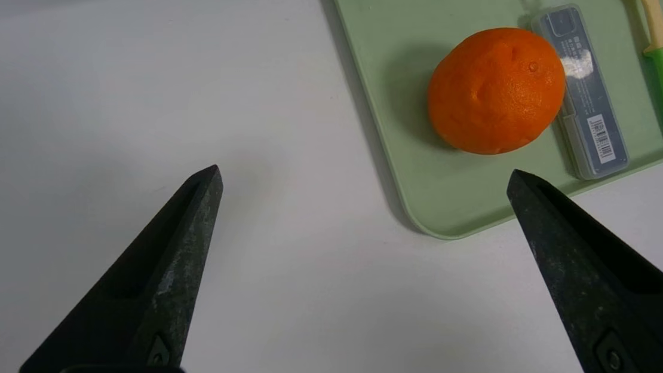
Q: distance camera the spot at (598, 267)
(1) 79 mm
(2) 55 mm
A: (1)
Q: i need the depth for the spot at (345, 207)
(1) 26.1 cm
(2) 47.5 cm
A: (1)
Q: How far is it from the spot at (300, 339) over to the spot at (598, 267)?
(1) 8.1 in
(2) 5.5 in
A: (1)
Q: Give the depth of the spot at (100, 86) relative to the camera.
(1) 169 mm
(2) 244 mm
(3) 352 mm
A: (2)
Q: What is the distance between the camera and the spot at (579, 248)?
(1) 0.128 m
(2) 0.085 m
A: (2)
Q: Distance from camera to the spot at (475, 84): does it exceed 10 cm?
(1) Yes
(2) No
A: (1)
